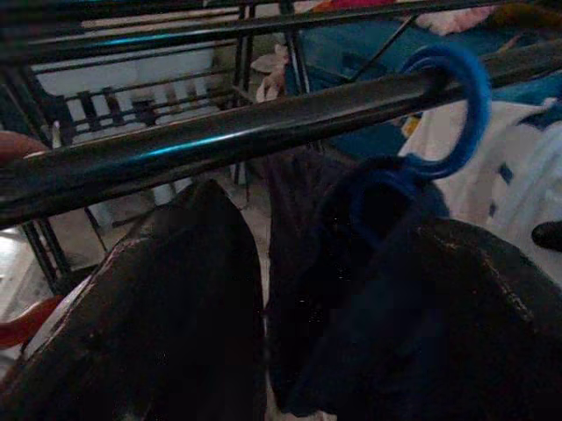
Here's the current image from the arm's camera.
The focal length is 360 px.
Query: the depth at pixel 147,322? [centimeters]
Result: I'd say 6.3 cm.
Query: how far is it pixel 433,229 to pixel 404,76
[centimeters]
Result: I'd say 7.3 cm.
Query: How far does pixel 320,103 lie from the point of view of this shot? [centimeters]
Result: About 12.2 cm.
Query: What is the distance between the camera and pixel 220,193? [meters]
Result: Somewhere near 0.108 m.
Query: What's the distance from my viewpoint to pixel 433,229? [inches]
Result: The camera is 3.5 in from pixel 433,229.
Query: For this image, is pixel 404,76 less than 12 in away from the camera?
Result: yep
